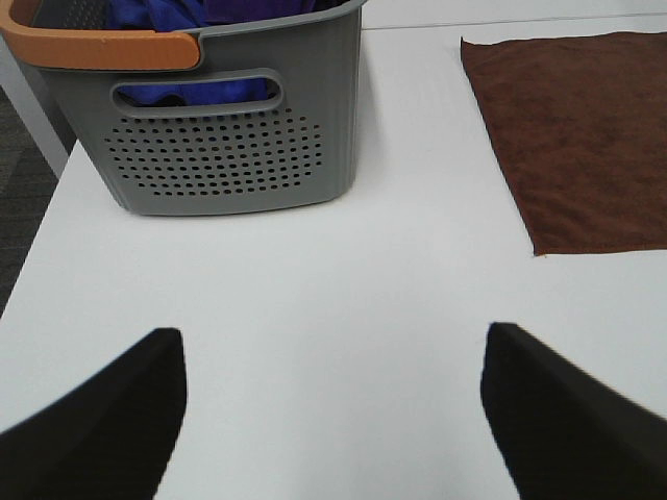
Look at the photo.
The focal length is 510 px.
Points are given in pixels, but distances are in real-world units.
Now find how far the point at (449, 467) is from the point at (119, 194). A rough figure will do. They're about 34 centimetres apart.
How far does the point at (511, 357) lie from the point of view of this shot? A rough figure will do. Somewhere near 10 centimetres.
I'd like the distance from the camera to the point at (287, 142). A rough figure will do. I'd say 41 centimetres.
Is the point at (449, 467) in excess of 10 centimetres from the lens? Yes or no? yes
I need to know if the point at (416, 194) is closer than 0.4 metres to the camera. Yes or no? no
